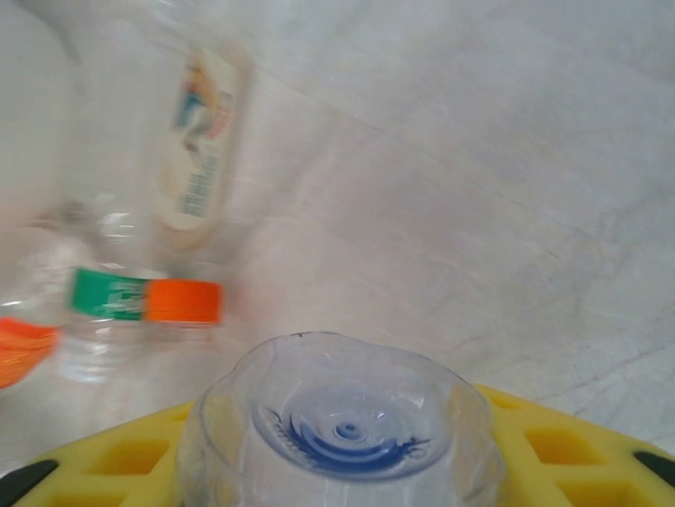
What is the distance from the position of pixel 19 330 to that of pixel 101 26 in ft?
0.65

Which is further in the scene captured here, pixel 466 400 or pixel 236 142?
pixel 236 142

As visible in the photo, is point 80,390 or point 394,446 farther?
point 80,390

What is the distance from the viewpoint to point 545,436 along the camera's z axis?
69 millimetres

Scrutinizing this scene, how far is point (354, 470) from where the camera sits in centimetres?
6.5

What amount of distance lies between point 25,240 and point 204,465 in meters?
0.19

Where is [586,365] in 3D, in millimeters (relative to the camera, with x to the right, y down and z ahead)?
(83, 36, 134)

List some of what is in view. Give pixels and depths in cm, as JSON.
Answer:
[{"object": "orange-capped bottle", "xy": [157, 301], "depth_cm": 16.5}]

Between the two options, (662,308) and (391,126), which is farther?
(391,126)

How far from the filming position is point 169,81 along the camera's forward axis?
0.17 meters

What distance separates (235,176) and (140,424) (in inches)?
5.87

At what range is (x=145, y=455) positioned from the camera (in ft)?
0.23

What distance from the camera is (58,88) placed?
0.25m

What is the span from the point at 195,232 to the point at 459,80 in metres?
0.13

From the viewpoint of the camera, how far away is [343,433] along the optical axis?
0.241 feet

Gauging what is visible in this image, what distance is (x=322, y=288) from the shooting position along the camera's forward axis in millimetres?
179

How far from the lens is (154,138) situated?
6.76 inches

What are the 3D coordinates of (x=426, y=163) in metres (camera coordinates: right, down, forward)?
(0.037, -0.036, 0.164)
